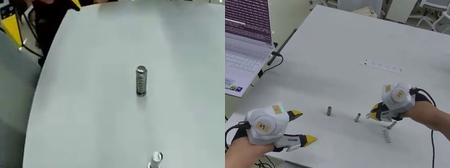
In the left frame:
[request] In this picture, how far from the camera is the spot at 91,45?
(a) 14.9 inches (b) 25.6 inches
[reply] a
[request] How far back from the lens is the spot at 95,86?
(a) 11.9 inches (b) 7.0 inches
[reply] a
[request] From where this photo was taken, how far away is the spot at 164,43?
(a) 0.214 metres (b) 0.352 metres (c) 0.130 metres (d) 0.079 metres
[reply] b
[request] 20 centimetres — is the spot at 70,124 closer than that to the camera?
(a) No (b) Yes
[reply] a
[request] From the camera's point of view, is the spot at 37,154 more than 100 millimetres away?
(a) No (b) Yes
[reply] b
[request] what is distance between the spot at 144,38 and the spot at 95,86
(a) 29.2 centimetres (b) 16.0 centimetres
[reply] b
